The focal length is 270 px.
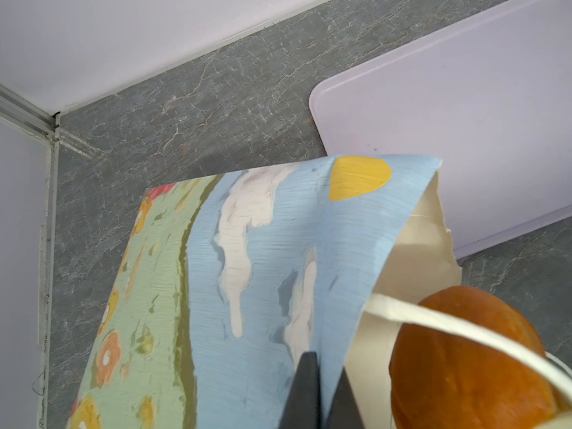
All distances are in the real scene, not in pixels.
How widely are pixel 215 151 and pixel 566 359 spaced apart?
0.46 m

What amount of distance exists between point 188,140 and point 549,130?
1.548 feet

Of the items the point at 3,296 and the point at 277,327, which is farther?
the point at 3,296

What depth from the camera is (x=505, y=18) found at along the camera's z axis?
0.33 metres

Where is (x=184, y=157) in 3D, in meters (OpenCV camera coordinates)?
(-0.147, -0.079, 0.415)

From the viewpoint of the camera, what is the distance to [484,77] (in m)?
0.32

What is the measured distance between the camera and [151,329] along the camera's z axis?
198mm

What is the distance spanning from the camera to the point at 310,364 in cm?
8.4

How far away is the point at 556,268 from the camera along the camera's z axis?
243mm

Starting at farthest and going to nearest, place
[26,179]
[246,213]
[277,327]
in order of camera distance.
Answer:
[26,179], [246,213], [277,327]

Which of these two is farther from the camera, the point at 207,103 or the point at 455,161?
the point at 207,103

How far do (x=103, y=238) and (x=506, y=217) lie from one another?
0.52 m

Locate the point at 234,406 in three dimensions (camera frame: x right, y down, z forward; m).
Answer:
(-0.027, 0.095, 0.145)

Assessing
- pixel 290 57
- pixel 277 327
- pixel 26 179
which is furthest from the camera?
pixel 26 179

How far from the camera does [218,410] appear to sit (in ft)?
0.49

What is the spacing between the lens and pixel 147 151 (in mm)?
437

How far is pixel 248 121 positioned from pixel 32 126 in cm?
41.2

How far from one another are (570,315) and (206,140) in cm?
47.3

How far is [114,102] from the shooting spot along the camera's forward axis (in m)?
0.49

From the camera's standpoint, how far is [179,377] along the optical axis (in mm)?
172

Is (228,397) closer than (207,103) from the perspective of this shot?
Yes

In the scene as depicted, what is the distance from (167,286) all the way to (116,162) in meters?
0.33

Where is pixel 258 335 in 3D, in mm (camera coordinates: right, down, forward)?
(-14, 63, 152)
